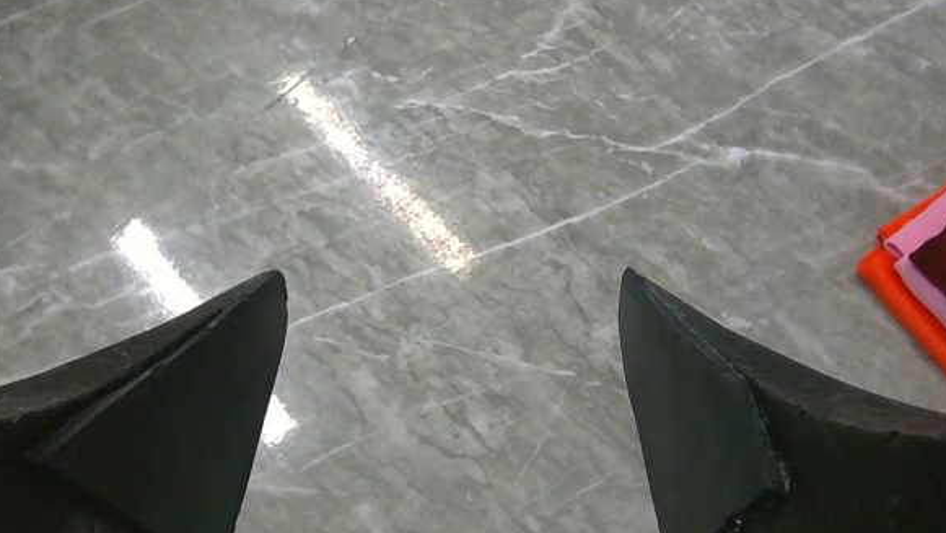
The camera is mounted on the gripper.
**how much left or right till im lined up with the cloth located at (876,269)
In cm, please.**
23.3 cm to the right

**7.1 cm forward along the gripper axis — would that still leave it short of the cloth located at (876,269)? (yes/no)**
Yes

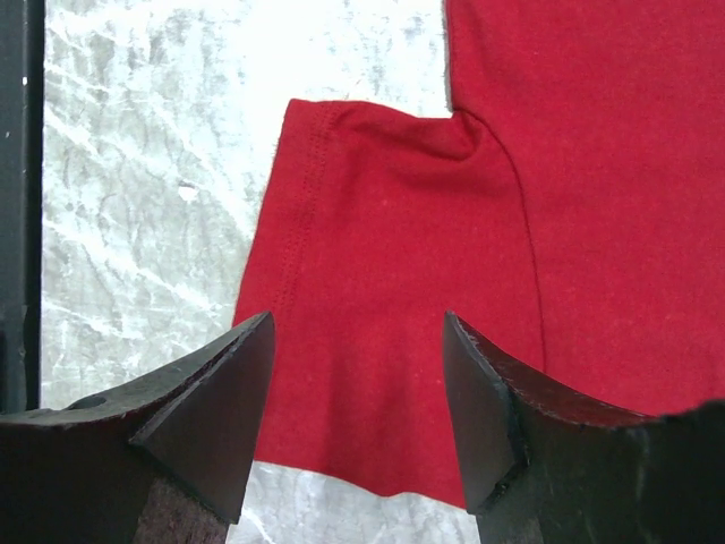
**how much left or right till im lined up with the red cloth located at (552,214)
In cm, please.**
8.9 cm to the right

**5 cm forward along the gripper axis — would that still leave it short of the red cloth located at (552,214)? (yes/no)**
Yes

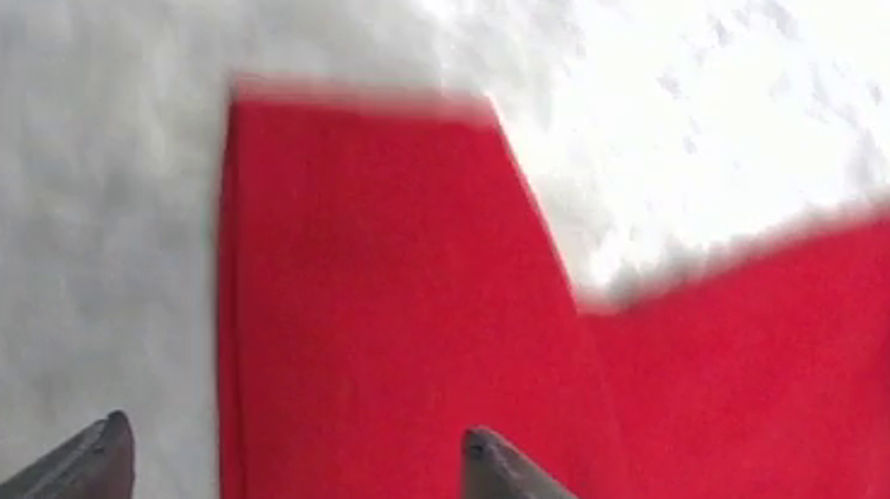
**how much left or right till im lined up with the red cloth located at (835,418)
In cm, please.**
18.4 cm to the right

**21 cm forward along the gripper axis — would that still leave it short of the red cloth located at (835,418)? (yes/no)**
No

